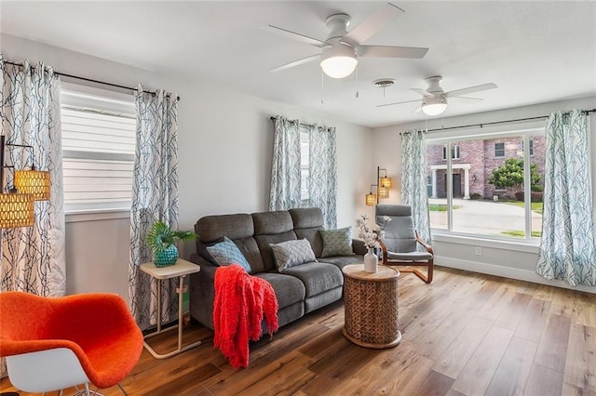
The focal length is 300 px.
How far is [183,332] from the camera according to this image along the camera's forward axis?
288 cm

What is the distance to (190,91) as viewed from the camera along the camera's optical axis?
3.26 metres

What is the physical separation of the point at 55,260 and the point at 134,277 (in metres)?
0.61

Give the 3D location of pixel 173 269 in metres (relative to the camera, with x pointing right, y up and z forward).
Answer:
(-1.04, -0.59, 2.55)

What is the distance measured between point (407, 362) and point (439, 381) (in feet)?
0.90

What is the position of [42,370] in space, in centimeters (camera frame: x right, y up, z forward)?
(-114, -77, 135)

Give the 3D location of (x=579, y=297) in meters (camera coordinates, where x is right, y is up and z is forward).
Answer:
(3.42, -1.20, 3.70)

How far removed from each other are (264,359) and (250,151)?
7.84ft

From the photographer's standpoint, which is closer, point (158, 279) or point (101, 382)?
point (101, 382)

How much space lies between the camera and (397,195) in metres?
5.54

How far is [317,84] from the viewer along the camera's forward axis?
3.35m

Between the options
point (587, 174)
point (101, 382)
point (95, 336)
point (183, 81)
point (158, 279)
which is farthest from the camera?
point (587, 174)

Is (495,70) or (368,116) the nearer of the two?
(495,70)

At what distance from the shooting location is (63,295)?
7.91ft

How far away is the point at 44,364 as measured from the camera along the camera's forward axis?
1.35m

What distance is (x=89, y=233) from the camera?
2.62 meters

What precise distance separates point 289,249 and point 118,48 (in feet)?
7.89

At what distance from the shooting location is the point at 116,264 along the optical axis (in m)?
2.78

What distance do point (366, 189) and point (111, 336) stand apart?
15.7 feet

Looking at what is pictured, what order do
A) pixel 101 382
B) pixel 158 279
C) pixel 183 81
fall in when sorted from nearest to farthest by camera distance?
pixel 101 382
pixel 158 279
pixel 183 81

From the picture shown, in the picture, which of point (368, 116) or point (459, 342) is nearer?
point (459, 342)

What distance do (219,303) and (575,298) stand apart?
13.6 ft

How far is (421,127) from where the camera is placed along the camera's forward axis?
17.2 feet
